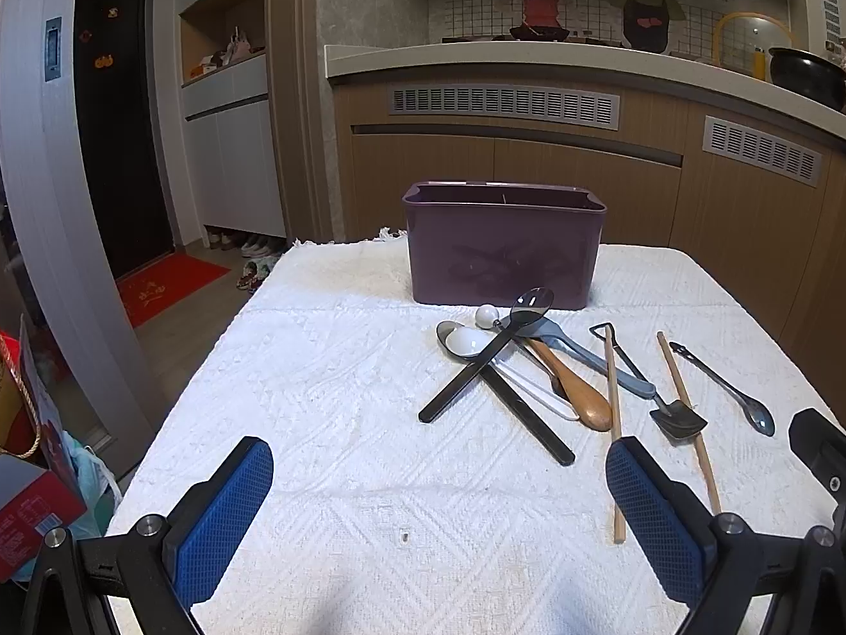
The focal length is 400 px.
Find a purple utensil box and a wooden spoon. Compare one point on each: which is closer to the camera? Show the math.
Purple utensil box: pixel (482, 242), depth ≈ 35.6 cm
Wooden spoon: pixel (593, 408), depth ≈ 25.9 cm
Depths: 25.9 < 35.6
Closer: wooden spoon
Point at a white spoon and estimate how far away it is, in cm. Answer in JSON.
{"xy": [464, 341], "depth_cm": 32.8}
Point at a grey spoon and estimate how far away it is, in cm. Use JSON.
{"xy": [756, 414], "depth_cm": 24.1}
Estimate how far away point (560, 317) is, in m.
0.37
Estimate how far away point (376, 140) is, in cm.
102.6
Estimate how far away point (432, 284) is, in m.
0.39
